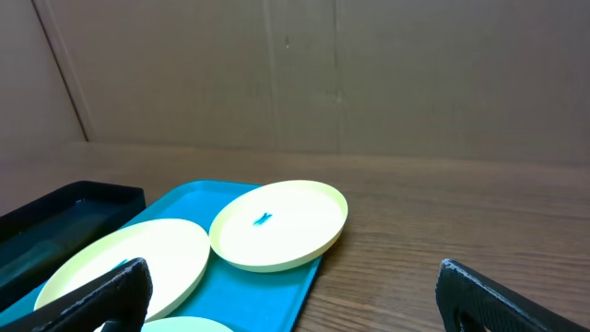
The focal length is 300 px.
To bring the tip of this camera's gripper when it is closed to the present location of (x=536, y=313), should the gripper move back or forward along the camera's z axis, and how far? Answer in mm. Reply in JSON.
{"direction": "back", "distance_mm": 34}

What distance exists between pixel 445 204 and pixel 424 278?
0.513 feet

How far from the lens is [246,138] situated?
73.1 centimetres

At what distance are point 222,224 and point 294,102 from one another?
0.33 m

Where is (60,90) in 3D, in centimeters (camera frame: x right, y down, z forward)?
(-74.3, -23.7, 94.8)

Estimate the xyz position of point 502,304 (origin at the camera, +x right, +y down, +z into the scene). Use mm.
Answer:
(47, 31, 66)

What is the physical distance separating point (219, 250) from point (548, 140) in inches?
22.00

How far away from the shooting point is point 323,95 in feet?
2.01

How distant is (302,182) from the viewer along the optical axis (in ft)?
1.53

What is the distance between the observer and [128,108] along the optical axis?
846 mm

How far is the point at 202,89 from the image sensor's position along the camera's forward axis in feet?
2.37

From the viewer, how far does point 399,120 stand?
0.58 meters

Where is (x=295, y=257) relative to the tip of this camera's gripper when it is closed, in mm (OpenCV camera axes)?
(4, 65, 226)

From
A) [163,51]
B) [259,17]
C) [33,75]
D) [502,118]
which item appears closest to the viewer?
[502,118]

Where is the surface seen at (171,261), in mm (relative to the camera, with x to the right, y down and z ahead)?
(-151, 121, 373)

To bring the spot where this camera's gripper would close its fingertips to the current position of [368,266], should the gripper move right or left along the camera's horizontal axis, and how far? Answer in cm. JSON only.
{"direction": "right", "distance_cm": 8.7}

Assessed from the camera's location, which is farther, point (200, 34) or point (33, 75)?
point (33, 75)

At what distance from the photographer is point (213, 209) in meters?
0.48

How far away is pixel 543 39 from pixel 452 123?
0.17m

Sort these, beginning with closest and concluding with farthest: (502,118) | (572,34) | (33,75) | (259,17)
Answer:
(572,34)
(502,118)
(259,17)
(33,75)

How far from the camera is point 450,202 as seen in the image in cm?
43.8

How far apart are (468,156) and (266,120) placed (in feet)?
1.38

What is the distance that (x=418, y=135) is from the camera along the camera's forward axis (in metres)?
0.58

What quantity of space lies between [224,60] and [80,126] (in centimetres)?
68.0

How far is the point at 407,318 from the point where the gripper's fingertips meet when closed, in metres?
0.24

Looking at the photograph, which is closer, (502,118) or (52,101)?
(502,118)

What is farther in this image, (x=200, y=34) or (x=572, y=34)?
(x=200, y=34)
